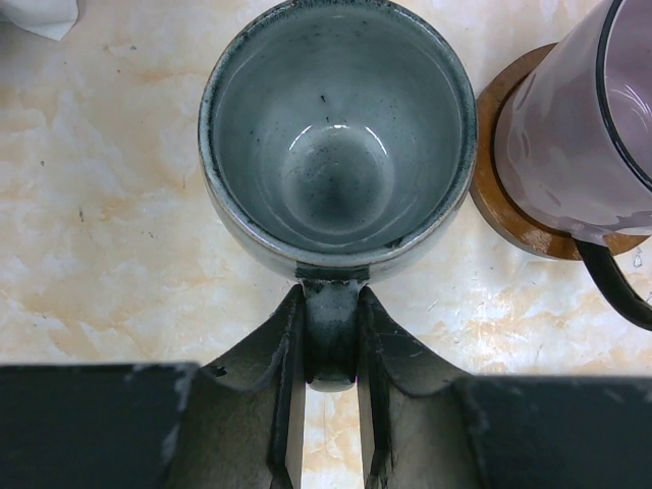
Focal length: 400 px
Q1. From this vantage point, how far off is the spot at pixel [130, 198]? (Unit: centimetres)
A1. 20.5 cm

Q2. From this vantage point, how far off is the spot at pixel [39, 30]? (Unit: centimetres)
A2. 20.2 cm

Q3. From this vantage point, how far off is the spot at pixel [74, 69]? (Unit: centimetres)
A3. 20.6 cm

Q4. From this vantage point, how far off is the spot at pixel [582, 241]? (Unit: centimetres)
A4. 17.9 cm

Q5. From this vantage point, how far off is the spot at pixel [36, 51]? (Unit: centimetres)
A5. 20.6 cm

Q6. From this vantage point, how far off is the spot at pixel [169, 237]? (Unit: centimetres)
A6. 20.5 cm

